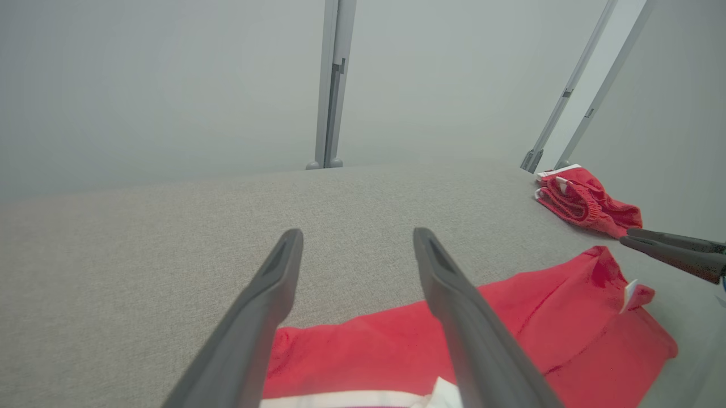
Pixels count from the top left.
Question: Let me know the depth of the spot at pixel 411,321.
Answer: Looks like 23.9 centimeters.

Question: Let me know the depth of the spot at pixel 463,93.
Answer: Looks like 91.2 centimeters.

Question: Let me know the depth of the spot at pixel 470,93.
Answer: Looks like 92.5 centimeters.

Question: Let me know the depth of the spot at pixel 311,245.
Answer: Looks like 30.7 centimeters.

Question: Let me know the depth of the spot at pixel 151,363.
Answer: Looks like 19.2 centimeters.

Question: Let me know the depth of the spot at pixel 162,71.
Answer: Looks like 52.3 centimeters.

